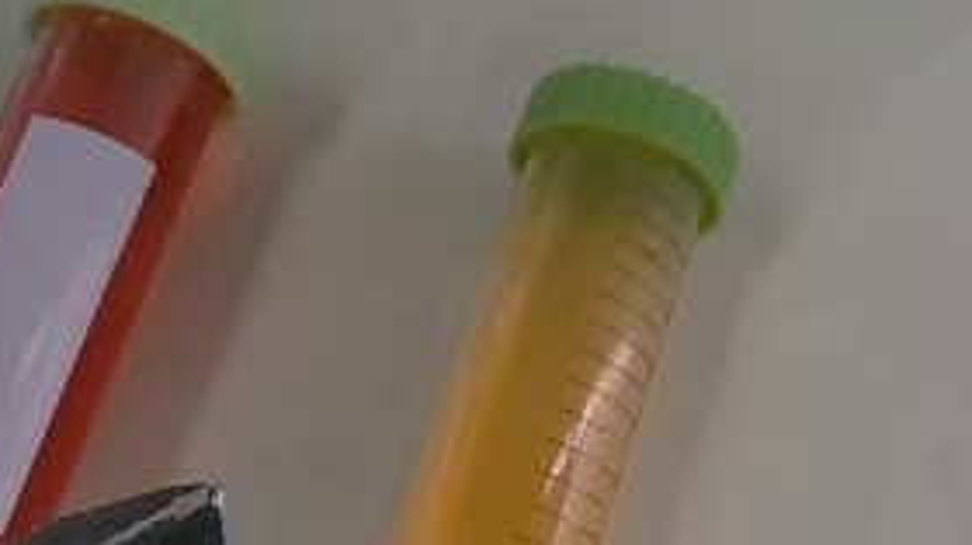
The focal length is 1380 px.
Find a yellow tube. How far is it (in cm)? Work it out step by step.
Position in the image: (539, 453)
Endpoints: (433, 436), (615, 493)
Size in pixels = √((615 − 433)² + (493 − 436)²) = 191 px
True size ≈ 2.6 cm
Distance from the camera = focal length × true size / size in pixels = 1380 × 2.6 / 191 = 18.8 cm
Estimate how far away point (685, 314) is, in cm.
22.2
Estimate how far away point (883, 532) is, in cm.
21.2
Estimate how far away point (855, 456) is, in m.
0.216
